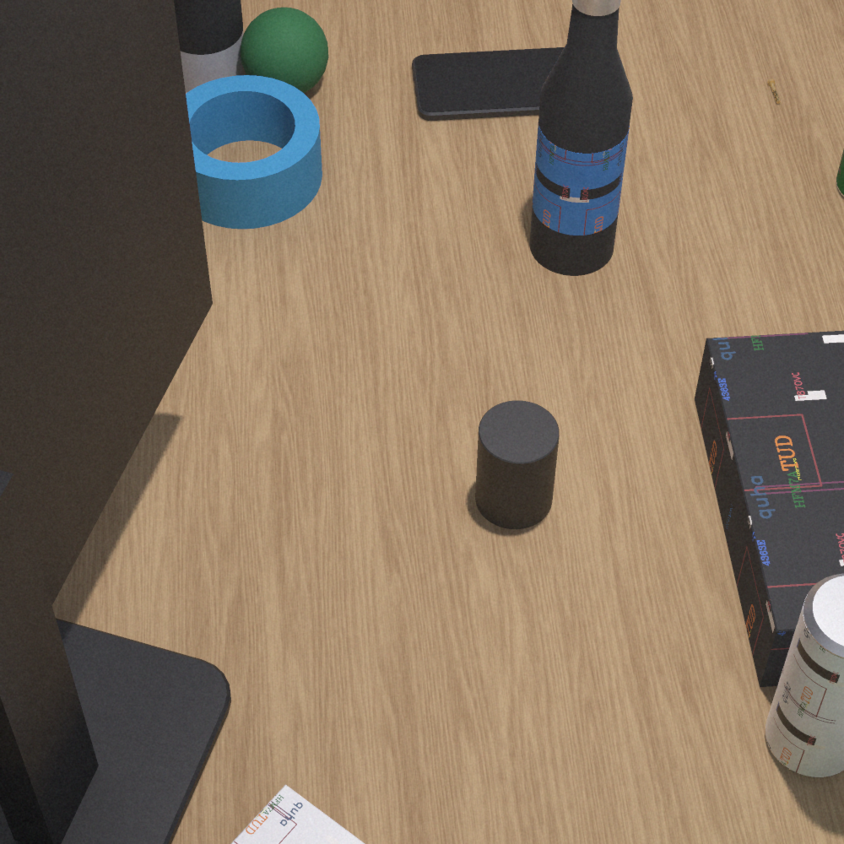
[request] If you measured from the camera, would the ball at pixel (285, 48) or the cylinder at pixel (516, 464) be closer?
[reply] cylinder
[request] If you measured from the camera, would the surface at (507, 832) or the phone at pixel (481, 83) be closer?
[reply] surface at (507, 832)
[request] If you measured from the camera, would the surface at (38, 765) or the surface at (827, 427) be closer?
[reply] surface at (38, 765)
